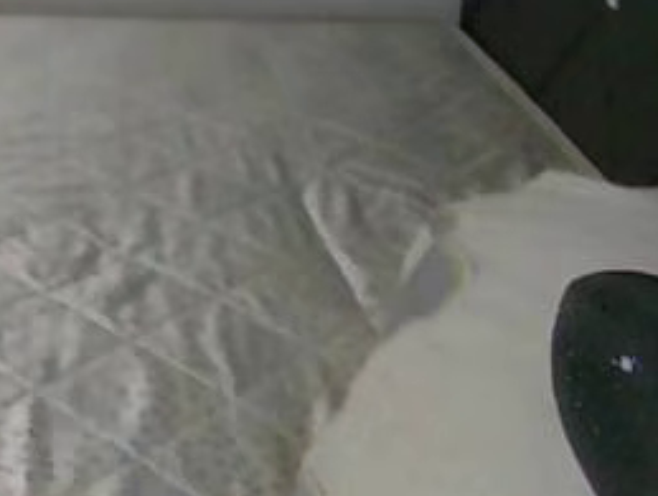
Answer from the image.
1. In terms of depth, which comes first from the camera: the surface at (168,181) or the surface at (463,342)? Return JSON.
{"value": "surface at (463,342)"}
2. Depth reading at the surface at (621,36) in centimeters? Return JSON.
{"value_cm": 107.8}
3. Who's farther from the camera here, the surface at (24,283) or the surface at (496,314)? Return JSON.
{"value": "surface at (24,283)"}
